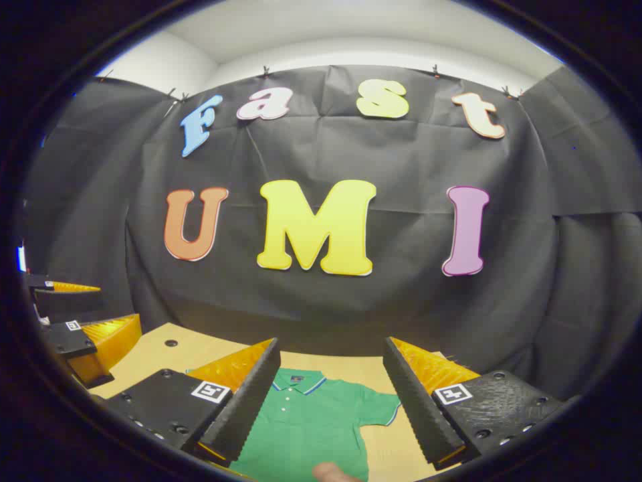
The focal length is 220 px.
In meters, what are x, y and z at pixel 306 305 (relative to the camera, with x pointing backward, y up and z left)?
(-0.628, -0.224, 0.046)

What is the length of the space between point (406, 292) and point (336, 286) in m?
0.213

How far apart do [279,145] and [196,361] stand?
0.848 metres

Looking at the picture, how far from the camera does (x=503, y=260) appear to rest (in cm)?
52.5

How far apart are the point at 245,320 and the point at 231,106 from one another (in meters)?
0.979

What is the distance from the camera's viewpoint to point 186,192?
2.260ft

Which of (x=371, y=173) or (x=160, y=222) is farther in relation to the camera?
(x=160, y=222)

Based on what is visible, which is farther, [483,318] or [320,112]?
[320,112]

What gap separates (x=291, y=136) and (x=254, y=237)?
413mm

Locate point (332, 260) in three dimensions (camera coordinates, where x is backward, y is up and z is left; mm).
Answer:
(-621, -63, -32)

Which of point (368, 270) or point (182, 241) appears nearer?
point (368, 270)

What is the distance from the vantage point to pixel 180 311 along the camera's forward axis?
2.208 feet

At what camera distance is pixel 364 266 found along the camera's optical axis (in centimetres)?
60.9

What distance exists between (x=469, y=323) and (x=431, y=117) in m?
0.869

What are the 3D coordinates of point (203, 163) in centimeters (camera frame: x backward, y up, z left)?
(-69.5, 34.5, 46.2)

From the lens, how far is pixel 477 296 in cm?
55.4

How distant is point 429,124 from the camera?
0.602 metres

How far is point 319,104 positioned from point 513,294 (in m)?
1.068

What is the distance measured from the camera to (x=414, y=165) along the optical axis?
23.72 inches

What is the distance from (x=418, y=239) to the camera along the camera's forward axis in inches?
23.01

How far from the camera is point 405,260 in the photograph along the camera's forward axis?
592mm
